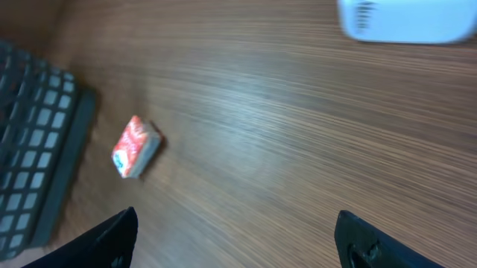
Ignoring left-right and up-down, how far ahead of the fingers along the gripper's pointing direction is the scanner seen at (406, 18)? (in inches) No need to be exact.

5in

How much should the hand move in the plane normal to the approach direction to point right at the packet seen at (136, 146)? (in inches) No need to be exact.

left by 5in, down by 3in

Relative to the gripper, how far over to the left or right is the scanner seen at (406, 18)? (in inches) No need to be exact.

right by 5in

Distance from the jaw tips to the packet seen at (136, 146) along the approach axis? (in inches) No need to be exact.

8in

